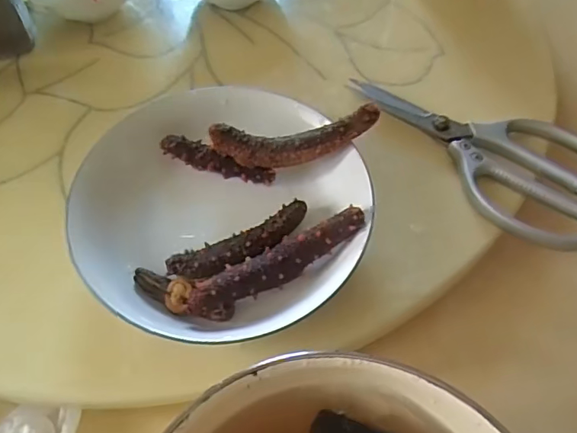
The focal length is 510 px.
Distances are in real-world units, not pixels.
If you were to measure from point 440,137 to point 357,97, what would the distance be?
2.86 inches

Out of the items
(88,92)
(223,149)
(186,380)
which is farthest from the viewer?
(88,92)

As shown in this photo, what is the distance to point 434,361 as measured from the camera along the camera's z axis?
0.34 m

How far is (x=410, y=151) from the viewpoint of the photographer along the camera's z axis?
37.7 cm

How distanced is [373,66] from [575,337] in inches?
9.98

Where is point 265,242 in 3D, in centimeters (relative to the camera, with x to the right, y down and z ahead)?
(-1.4, 1.6, 30.9)

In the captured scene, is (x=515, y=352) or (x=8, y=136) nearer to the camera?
(x=515, y=352)

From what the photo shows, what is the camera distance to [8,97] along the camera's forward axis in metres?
0.41

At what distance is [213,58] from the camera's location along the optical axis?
43.5 cm

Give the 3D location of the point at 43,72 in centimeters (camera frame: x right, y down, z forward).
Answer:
(-21.0, -12.3, 42.5)

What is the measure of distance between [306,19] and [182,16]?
0.11 metres

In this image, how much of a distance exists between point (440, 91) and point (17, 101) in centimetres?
34.6

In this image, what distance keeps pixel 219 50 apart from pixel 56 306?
0.830ft

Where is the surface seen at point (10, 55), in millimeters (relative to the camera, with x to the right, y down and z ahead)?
(-242, -140, 431)

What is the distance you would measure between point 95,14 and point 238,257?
0.30 meters

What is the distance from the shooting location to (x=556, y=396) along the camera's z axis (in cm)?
33.2

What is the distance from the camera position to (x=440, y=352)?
0.35 m

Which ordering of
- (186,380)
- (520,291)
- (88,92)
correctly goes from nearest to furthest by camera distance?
(186,380), (520,291), (88,92)

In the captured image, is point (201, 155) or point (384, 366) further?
point (201, 155)

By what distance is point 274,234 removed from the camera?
1.021ft

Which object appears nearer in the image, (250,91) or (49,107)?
(250,91)

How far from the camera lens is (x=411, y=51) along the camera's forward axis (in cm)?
44.1

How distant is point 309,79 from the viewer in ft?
1.39
